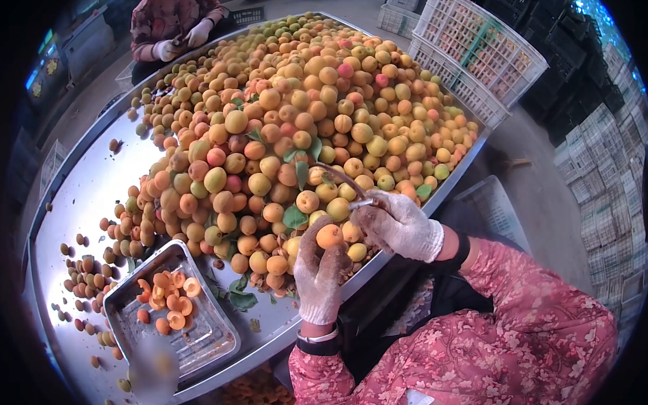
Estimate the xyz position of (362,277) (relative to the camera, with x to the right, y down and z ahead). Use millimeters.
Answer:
(69, 137, 372)

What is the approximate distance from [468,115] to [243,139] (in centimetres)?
77.2

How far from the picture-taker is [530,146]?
4.396ft

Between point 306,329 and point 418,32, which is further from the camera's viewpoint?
point 418,32

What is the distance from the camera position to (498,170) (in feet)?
3.44

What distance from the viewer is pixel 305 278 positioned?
265 mm

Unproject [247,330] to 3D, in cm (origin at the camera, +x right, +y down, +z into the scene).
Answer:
(-15.7, 26.0, 35.9)

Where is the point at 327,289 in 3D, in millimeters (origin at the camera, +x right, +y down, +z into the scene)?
(4, 107, 250)

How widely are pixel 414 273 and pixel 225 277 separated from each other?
0.48 meters

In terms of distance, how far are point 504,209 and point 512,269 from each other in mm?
724

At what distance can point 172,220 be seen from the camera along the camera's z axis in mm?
365

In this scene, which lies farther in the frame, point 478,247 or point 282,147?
point 282,147

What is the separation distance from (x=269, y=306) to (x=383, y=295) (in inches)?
14.65

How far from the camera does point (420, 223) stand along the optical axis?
23.1 cm

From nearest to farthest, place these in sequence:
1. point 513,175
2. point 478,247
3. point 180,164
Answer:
point 478,247 < point 180,164 < point 513,175

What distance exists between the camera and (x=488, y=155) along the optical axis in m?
1.10

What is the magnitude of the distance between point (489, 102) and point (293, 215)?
2.606 feet

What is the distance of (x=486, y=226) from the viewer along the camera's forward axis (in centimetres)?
85.0

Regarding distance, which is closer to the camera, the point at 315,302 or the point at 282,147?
the point at 315,302

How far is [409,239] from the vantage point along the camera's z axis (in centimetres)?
22.5

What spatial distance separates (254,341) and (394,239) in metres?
0.35

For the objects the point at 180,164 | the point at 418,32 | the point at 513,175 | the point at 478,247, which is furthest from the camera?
the point at 513,175

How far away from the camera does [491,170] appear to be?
1037 mm
